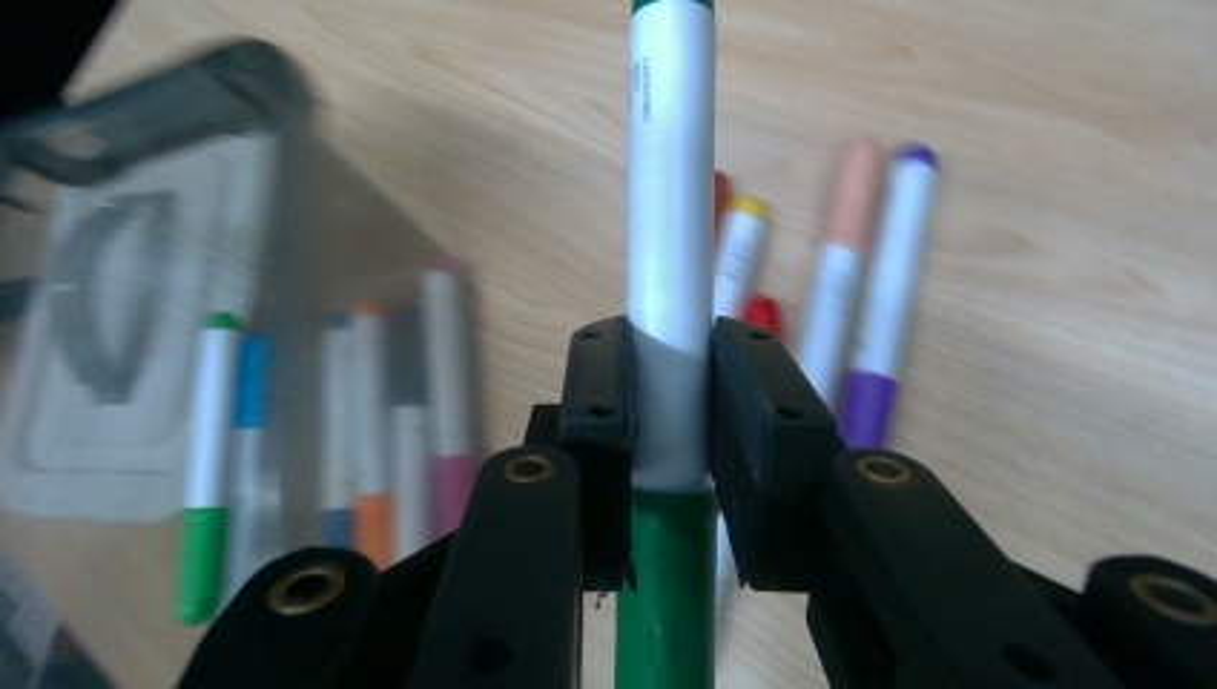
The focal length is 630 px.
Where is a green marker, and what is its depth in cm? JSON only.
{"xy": [205, 509], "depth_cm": 26.7}
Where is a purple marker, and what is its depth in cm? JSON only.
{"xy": [874, 380], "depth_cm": 21.2}
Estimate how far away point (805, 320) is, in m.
0.237
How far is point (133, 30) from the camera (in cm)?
43.1
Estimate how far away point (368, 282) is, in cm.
30.9
